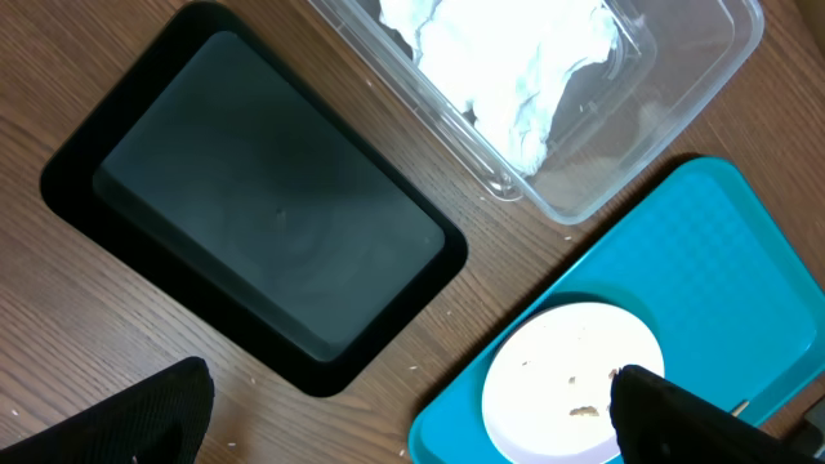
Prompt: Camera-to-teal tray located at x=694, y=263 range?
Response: 416 mm

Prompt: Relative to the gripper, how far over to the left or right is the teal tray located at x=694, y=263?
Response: right 280 mm

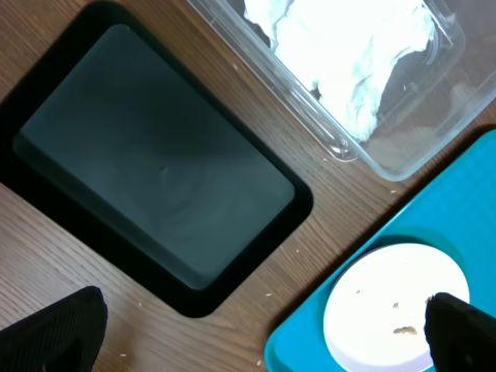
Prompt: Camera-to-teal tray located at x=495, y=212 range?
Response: 416 mm

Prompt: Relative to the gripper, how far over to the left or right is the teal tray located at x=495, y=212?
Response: right 284 mm

